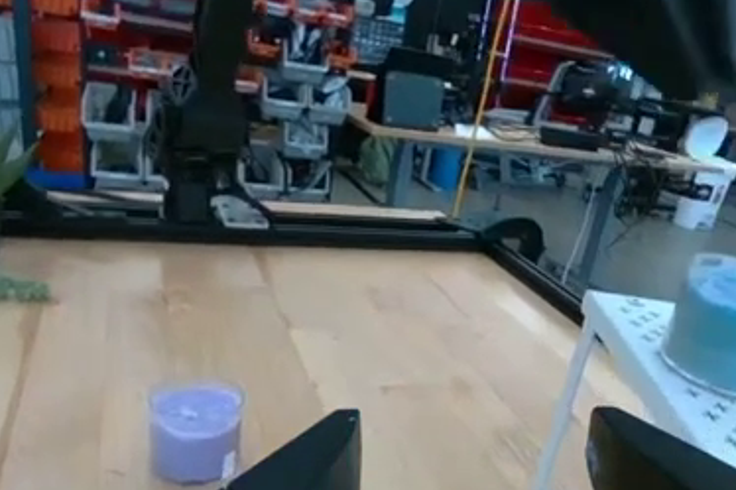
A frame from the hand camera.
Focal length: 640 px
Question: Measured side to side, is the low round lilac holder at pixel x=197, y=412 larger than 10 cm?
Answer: no

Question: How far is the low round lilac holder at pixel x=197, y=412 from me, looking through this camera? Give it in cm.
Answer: 35.2 cm

